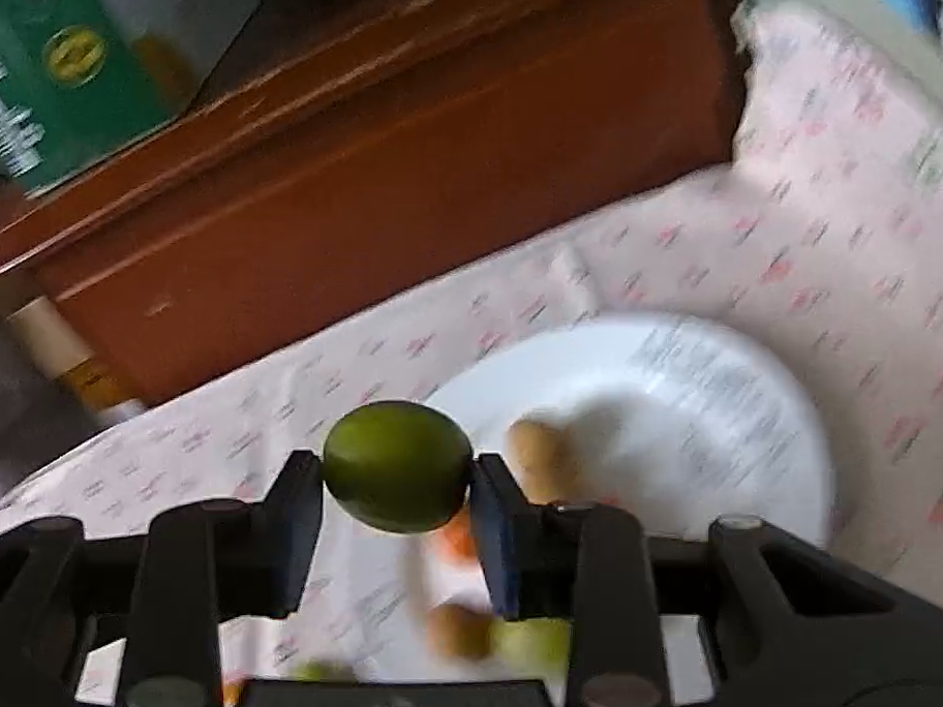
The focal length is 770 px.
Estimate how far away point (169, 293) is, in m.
0.460
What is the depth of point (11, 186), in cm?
48.7
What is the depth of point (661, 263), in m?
0.391
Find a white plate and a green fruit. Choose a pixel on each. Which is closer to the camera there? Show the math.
White plate: pixel (687, 423), depth ≈ 30.7 cm
Green fruit: pixel (393, 460), depth ≈ 13.9 cm
Compare the depths: 13.9 < 30.7
Closer to the camera: green fruit
